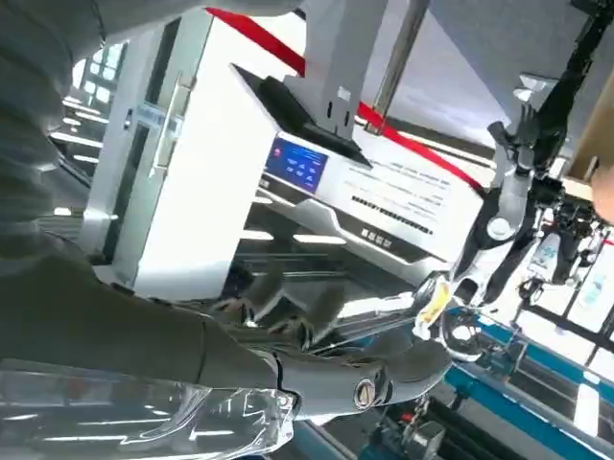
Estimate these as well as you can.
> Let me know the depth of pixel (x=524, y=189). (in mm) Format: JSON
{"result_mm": 1485}
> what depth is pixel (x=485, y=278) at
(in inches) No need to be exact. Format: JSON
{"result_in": 62}
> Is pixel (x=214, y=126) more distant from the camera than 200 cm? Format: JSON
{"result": true}
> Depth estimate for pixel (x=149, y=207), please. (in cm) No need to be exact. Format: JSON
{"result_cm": 337}
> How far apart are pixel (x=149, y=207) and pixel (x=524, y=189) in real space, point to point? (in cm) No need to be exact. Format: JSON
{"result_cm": 278}
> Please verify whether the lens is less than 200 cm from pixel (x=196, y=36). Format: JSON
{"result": false}
